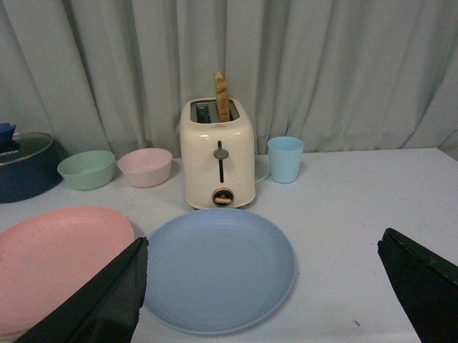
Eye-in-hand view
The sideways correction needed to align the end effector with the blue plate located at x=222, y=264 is 0.019 m left.
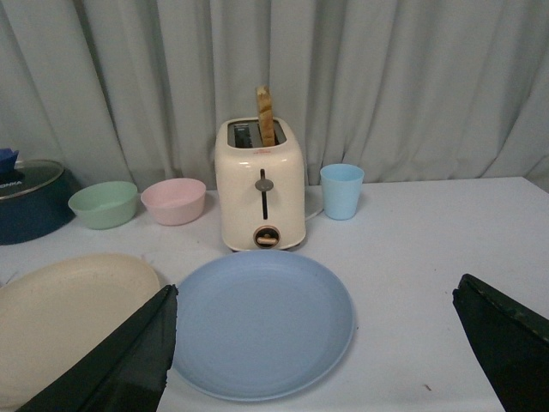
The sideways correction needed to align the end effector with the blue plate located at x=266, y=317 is 0.019 m left.
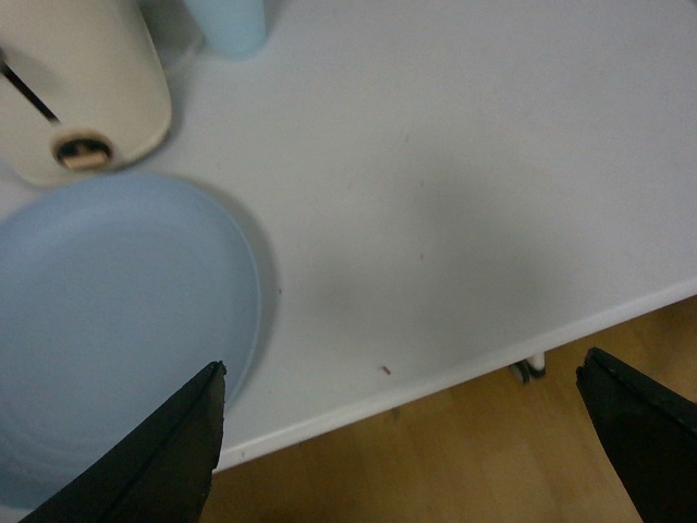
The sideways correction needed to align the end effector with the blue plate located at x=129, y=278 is 0.167 m left.
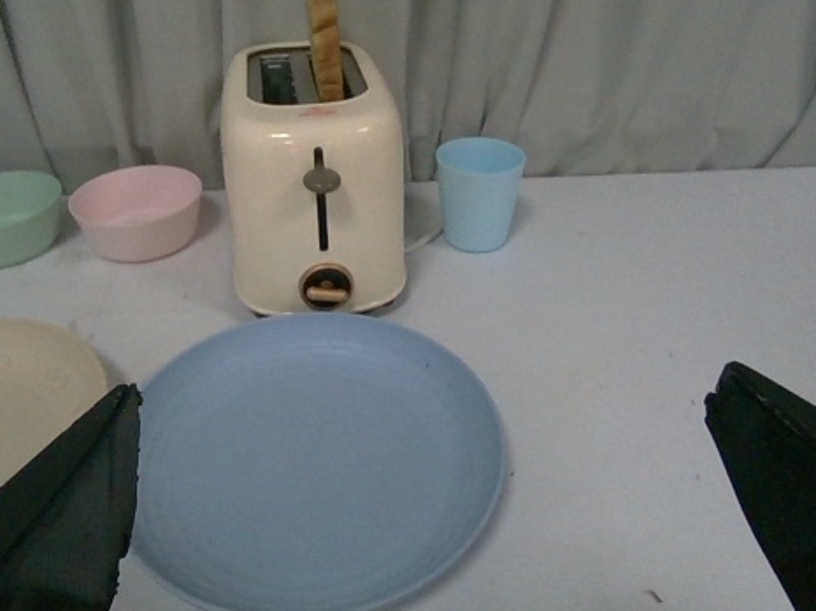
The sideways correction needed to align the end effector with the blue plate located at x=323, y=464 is 0.019 m left.
